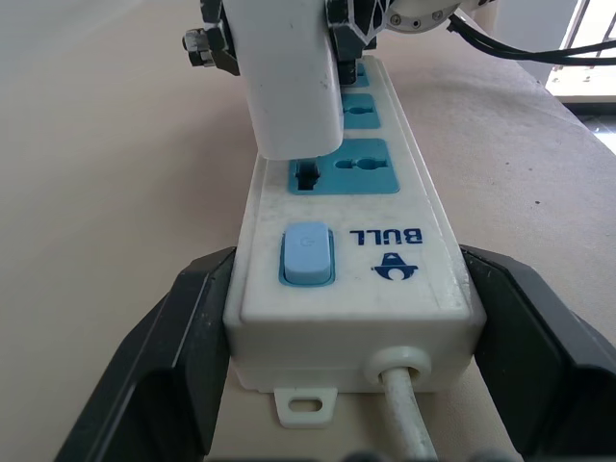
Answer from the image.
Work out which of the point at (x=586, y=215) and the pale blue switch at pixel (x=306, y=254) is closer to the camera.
The pale blue switch at pixel (x=306, y=254)
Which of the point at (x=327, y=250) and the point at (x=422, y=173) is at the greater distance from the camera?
The point at (x=422, y=173)
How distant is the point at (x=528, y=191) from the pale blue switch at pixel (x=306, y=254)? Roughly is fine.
Approx. 0.13 metres
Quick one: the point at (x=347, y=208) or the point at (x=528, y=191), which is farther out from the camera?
The point at (x=528, y=191)
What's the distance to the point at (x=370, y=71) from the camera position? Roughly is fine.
Approx. 0.19 metres
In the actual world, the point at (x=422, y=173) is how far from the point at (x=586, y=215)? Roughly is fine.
Approx. 0.09 metres
